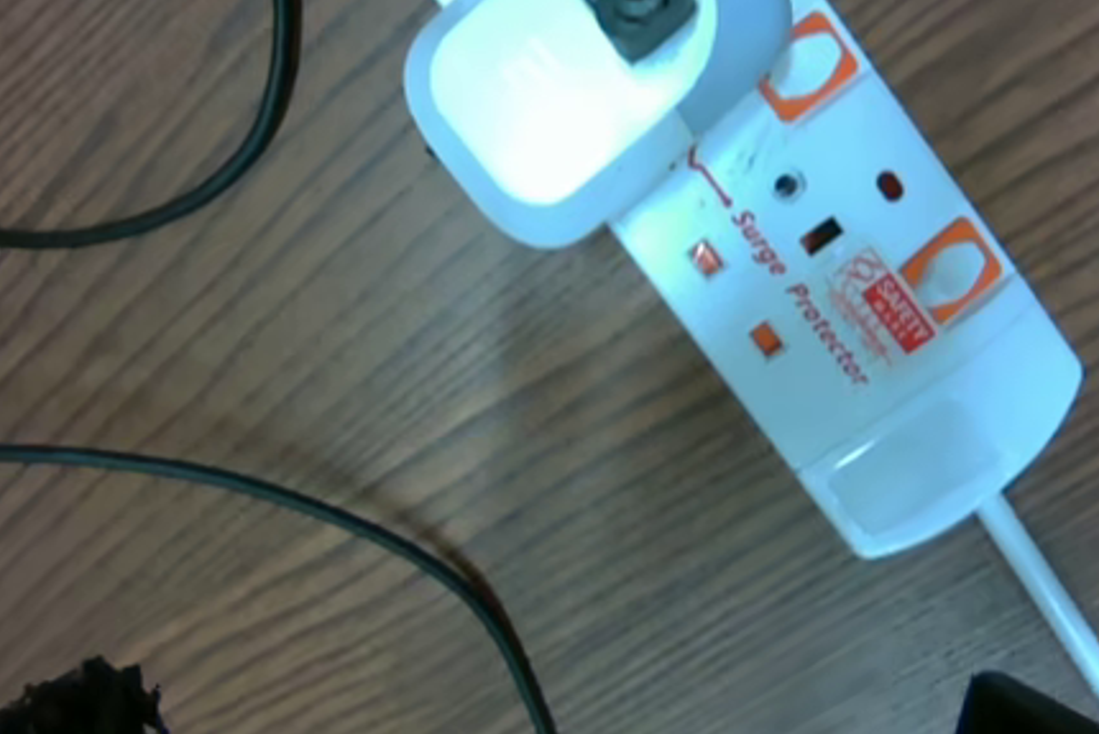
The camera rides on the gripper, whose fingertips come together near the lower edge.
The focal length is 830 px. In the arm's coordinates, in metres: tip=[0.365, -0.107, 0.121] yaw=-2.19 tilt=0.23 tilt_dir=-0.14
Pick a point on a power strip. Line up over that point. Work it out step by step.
Power strip: pixel (847, 336)
Spot straight below the gripper: (613, 429)
Gap right in the picture ≈ 0.052 m
Gap up in the picture ≈ 0.030 m
Picture right, in the arm's axes = (cos(yaw), sin(yaw)) = (cos(-2.19), sin(-2.19)) = (-0.580, -0.814)
Picture up, in the arm's axes = (-sin(yaw), cos(yaw)) = (0.814, -0.580)
Move = gap right × picture right + gap up × picture up = 0.052 × (-0.580, -0.814) + 0.030 × (0.814, -0.580) = (-0.006, -0.060) m
Target = tip + move = (0.365, -0.107) + (-0.006, -0.060) = (0.359, -0.167) m
Distance to move = √((-0.006)² + (-0.060)²) = 0.060 m
Already lined up (within 0.02 m)? 0.060 ≥ 0.02, so no
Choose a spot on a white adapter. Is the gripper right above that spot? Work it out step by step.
White adapter: pixel (566, 93)
Spot straight below the gripper: (613, 429)
Gap right in the picture ≈ -0.008 m
Gap up in the picture ≈ 0.078 m
Picture right, in the arm's axes = (cos(yaw), sin(yaw)) = (cos(-2.19), sin(-2.19)) = (-0.580, -0.814)
Picture up, in the arm's axes = (-sin(yaw), cos(yaw)) = (0.814, -0.580)
Move = gap right × picture right + gap up × picture up = -0.008 × (-0.580, -0.814) + 0.078 × (0.814, -0.580) = (0.068, -0.039) m
Target = tip + move = (0.365, -0.107) + (0.068, -0.039) = (0.433, -0.146) m
Distance to move = √(0.068² + (-0.039)²) = 0.078 m
Lined up (within 0.02 m)? 0.078 ≥ 0.02, so no
